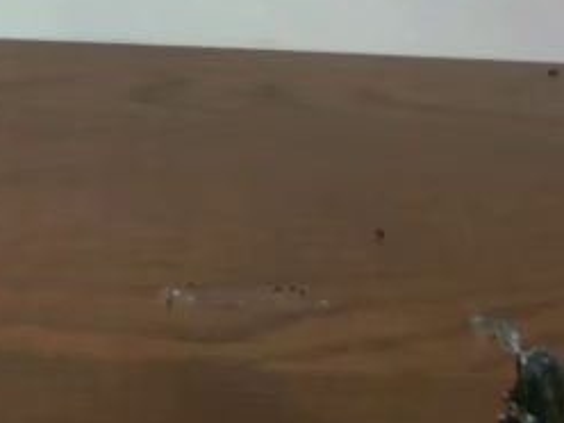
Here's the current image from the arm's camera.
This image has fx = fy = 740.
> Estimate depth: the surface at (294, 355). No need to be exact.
Approximately 34 cm.
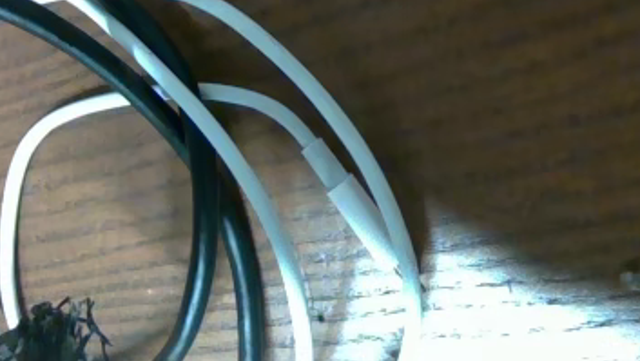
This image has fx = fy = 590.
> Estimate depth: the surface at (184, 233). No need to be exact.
Approximately 12 cm.
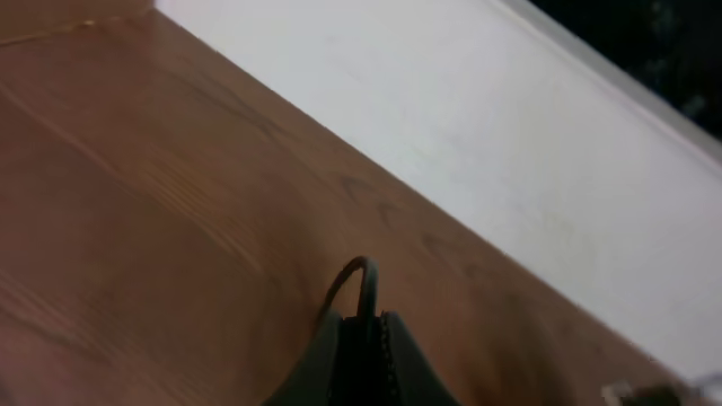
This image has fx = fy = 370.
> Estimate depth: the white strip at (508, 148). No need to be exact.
Approximately 64 cm.
